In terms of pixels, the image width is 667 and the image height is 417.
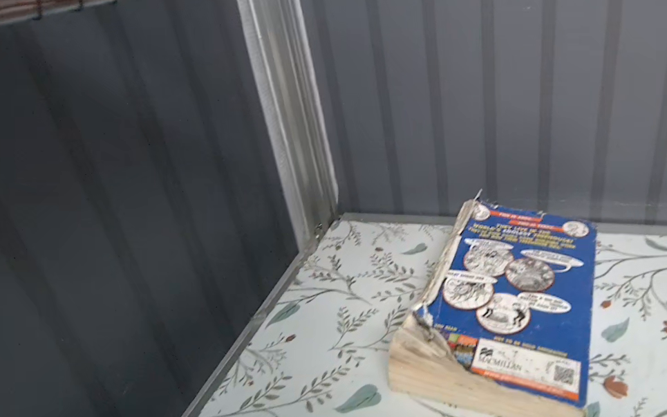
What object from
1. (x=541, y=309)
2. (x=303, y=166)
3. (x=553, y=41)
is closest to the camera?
(x=541, y=309)

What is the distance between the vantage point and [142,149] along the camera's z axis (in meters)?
0.377

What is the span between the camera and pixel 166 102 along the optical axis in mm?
393

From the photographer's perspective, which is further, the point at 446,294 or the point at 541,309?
the point at 446,294

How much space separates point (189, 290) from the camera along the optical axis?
420 mm

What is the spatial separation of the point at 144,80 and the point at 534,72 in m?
0.331

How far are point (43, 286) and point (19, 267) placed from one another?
18mm

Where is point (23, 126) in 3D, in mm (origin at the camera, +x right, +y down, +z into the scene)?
(-170, -45, 309)

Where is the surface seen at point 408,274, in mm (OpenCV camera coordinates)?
(73, 57, 428)

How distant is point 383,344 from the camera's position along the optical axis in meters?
0.366

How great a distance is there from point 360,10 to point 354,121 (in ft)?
0.367

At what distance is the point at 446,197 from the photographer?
20.59 inches

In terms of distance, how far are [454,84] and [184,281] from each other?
11.74 inches

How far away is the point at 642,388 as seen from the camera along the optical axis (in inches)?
10.79

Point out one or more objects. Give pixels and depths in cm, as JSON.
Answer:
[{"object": "worn blue book", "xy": [511, 317], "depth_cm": 31.7}]

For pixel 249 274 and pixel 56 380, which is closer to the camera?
pixel 56 380

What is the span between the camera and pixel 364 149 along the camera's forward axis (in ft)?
1.758

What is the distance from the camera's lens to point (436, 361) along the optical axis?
0.974 ft
